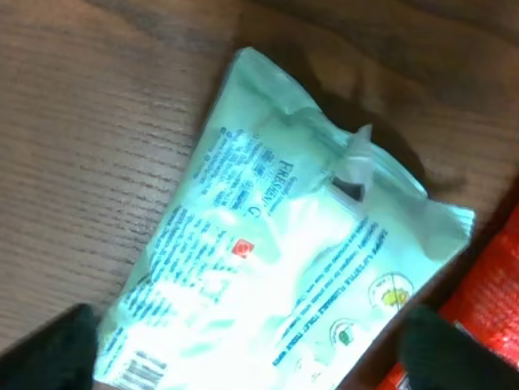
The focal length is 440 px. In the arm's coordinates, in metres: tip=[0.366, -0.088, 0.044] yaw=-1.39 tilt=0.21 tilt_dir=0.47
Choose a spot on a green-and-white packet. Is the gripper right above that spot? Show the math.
Green-and-white packet: pixel (303, 239)
Going straight down, the gripper lands at: (249, 271)
Gap right in the image ~ 0.015 m
Gap up in the image ~ 0.009 m
Image right, in the arm's axes = (cos(yaw), sin(yaw)) = (cos(-1.39), sin(-1.39)) = (0.180, -0.984)
Image up, in the arm's axes = (-sin(yaw), cos(yaw)) = (0.984, 0.180)
Move = gap right * image right + gap up * image up = 0.015 * (0.180, -0.984) + 0.009 * (0.984, 0.180) = (0.012, -0.013) m
Target = tip + move = (0.366, -0.088) + (0.012, -0.013) = (0.378, -0.101) m
Length of the move = sqrt(0.012**2 + (-0.013)**2) = 0.018 m
Lined up (within 0.02 m)? 0.018 < 0.02, so yes
